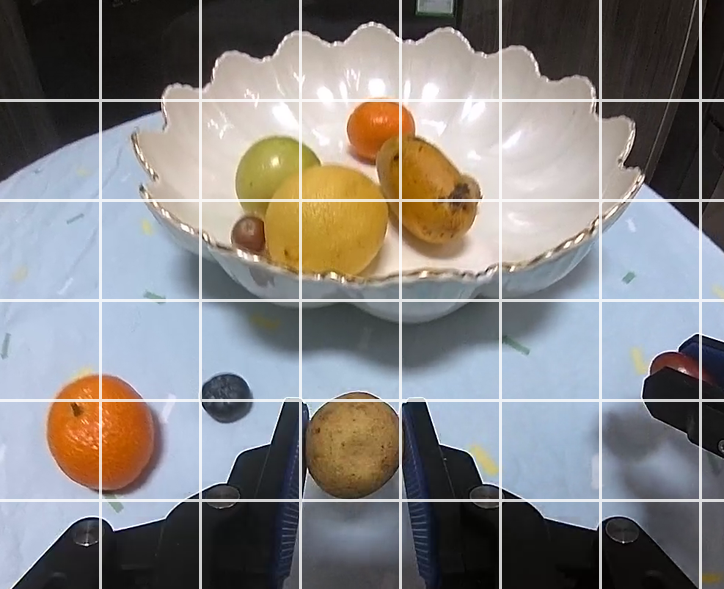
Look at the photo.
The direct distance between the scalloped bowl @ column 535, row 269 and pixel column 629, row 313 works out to 0.097 m.
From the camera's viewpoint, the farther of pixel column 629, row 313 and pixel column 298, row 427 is pixel column 629, row 313.
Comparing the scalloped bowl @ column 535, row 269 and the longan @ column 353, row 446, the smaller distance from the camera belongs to the longan.
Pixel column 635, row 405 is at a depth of 0.176 m.
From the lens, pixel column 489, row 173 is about 0.285 m away.
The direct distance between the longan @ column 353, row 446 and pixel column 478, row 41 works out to 0.513 m.
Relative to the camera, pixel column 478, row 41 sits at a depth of 0.464 m.
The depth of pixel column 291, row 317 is 0.216 m.
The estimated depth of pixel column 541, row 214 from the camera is 0.244 m.
